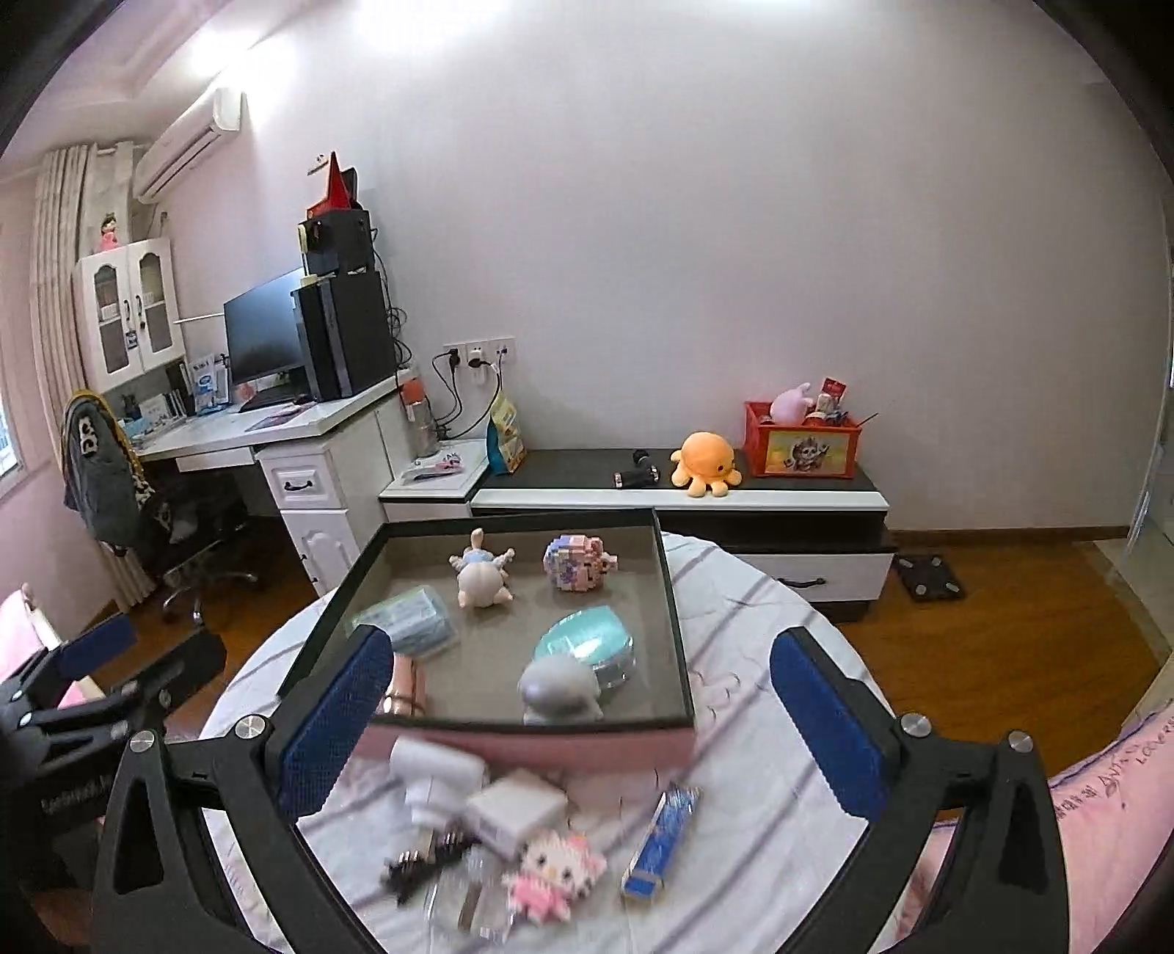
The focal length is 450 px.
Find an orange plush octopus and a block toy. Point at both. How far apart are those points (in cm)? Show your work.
Orange plush octopus: at (705, 456), depth ~ 115.6 cm
Block toy: at (577, 562), depth ~ 39.2 cm
Offset in the image plane ~ 37.8 cm
Depth offset = 115.6 - 39.2 = 76.4 cm
Total distance = sqrt(offset in the image plane**2 + depth offset**2) = sqrt(37.8**2 + 76.4**2) = 85.2 cm
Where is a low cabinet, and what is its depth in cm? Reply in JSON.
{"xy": [734, 500], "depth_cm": 113.4}
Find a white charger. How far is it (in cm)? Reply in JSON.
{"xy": [514, 808], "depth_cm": 20.9}
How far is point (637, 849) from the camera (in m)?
0.20
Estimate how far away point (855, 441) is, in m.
1.13
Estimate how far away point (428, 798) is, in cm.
20.6
